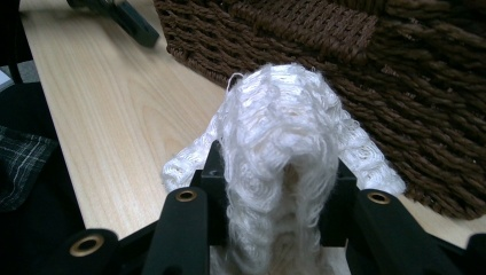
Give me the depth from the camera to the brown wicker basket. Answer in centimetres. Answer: 10.4
